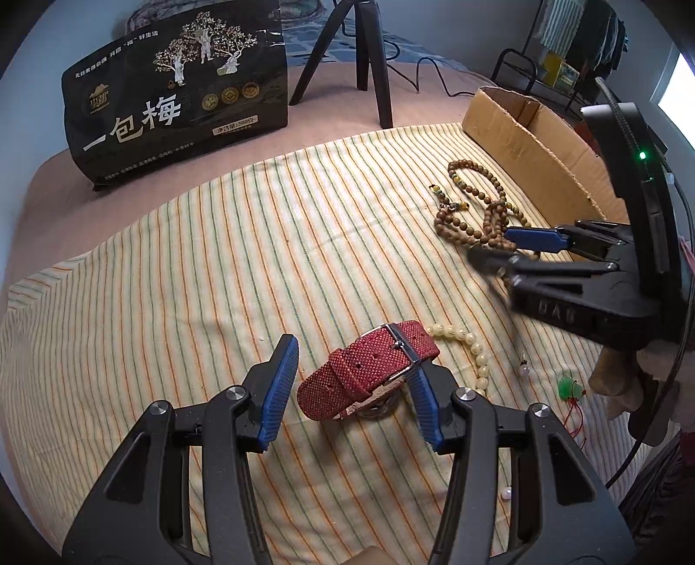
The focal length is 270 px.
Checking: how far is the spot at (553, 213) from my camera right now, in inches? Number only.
8
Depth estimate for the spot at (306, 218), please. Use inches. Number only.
7
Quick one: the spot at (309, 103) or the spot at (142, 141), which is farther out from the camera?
spot at (309, 103)
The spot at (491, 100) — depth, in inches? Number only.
8
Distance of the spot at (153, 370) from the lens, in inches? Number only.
5
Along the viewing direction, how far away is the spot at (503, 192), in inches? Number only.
9
